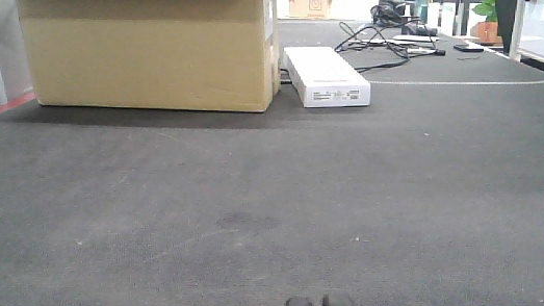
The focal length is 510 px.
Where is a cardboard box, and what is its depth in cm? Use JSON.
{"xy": [145, 43], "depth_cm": 97.4}
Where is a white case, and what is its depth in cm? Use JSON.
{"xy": [327, 77], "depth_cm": 113.8}
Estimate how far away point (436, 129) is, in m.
0.931
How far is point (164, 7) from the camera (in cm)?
93.6
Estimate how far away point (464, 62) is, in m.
1.658
